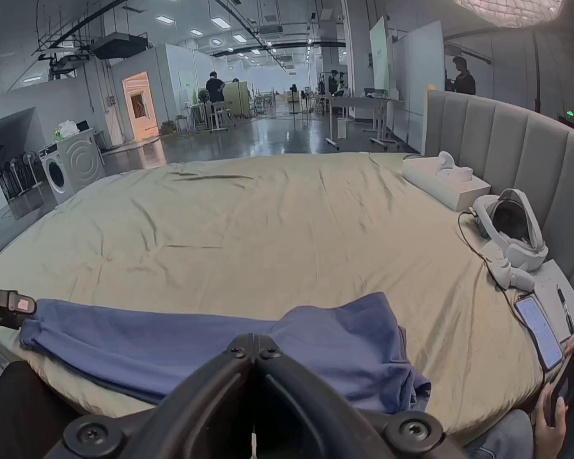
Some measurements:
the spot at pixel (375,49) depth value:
332.6cm
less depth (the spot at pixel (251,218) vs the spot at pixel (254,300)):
the spot at pixel (254,300)
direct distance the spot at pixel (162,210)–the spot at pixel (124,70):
809.5cm
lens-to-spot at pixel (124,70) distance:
502.7cm
